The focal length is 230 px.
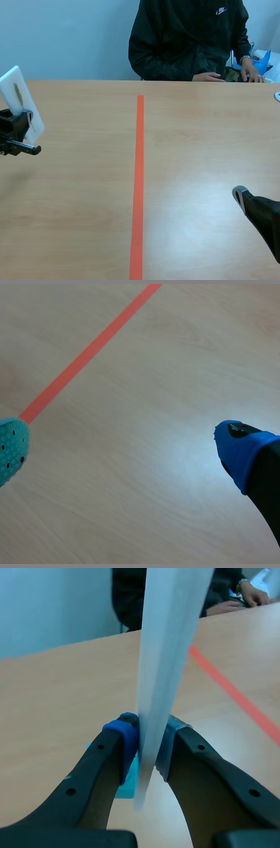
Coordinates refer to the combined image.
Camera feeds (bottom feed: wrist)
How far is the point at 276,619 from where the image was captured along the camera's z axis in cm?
49.6

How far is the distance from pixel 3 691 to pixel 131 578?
1.576 feet

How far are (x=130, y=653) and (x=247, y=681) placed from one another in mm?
199

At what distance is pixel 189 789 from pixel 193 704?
24.5 centimetres

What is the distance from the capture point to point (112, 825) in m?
0.216

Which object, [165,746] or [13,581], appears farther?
[13,581]

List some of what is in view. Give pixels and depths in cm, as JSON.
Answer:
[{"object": "card", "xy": [170, 655], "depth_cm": 6.2}]

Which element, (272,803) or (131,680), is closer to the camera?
(272,803)

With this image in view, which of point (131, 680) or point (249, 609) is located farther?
point (249, 609)

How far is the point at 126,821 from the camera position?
21.8cm

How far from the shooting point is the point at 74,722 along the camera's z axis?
306mm

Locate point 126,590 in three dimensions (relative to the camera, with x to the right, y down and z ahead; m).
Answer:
(-0.041, -0.341, 0.670)

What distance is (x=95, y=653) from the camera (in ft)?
1.376

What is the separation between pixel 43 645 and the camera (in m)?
0.689

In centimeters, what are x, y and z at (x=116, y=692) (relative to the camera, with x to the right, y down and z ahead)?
(-3.5, -2.3, 34.6)

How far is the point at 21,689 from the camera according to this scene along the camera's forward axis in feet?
1.166

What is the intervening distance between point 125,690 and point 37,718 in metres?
0.133

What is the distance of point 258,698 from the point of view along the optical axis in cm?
33.3
